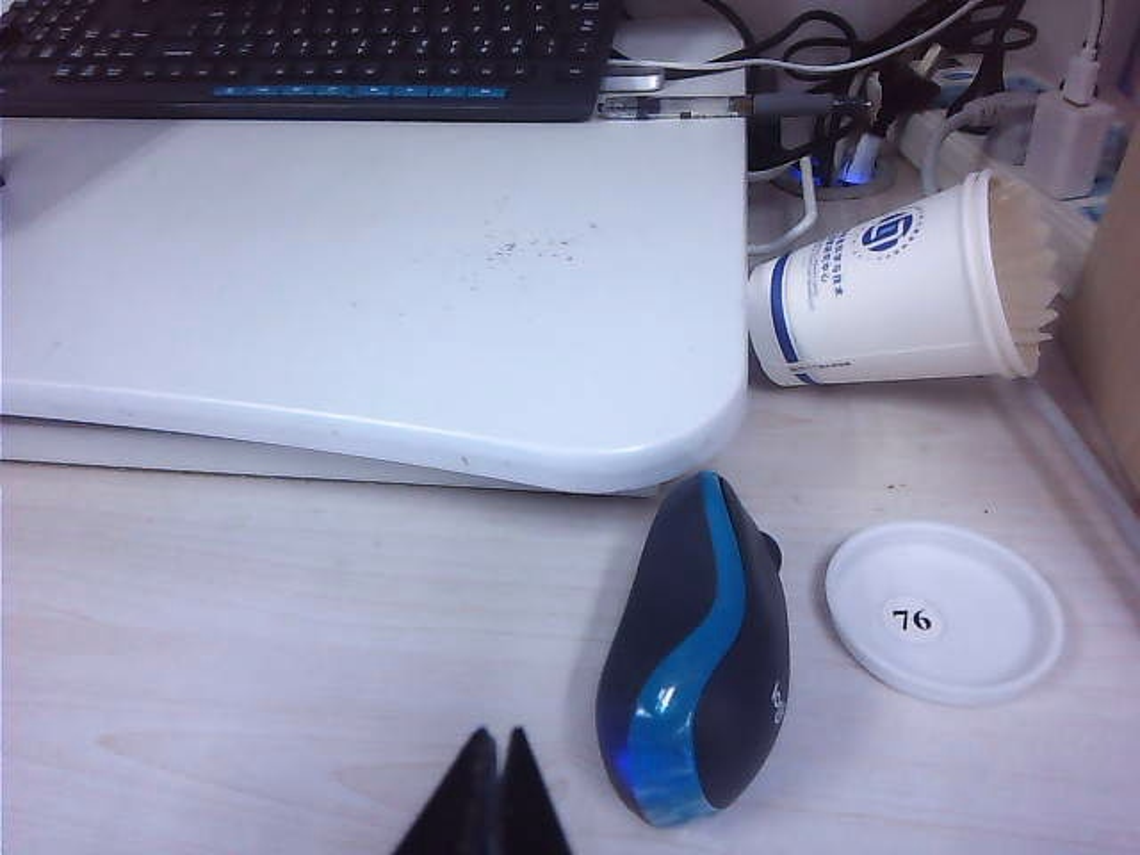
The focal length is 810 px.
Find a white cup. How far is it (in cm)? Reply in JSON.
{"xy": [893, 298], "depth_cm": 29.0}
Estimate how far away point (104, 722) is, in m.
0.242
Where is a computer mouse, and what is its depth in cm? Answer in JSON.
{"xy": [695, 675], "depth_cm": 19.2}
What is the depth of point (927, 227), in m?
0.287
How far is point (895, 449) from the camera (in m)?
0.320
